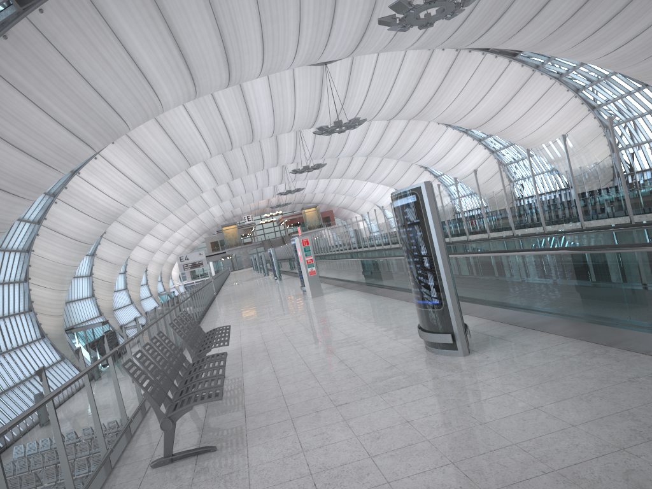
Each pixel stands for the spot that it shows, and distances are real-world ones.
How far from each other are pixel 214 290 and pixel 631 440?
97.5ft

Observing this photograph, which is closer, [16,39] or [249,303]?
[249,303]

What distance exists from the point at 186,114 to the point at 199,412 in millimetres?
37597

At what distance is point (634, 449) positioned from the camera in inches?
122

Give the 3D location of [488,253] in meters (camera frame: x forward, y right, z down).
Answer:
(7.28, 2.10, 0.12)

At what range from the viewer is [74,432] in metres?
4.46

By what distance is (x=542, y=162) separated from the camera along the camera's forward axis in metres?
8.39

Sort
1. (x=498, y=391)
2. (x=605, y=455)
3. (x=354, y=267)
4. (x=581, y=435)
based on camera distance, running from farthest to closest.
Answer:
(x=354, y=267), (x=498, y=391), (x=581, y=435), (x=605, y=455)

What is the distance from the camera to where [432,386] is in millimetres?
5112

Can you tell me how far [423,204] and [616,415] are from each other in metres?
2.92

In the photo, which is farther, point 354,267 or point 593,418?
point 354,267

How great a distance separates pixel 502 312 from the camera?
7109 millimetres

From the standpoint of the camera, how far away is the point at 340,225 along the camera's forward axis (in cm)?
2445

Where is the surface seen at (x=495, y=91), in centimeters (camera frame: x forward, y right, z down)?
(4682, 1402, -1270)

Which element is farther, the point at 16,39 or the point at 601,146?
the point at 16,39

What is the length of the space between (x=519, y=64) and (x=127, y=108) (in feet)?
102

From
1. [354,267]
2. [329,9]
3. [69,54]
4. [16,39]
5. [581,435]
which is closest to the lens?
[581,435]

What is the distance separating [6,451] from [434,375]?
143 inches

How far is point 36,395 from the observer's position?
3.89 meters

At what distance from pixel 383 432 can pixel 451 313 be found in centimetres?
203

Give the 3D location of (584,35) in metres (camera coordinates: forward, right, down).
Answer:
(32.56, 14.89, -12.06)

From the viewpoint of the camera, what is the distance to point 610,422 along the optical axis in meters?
3.51

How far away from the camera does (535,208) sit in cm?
887
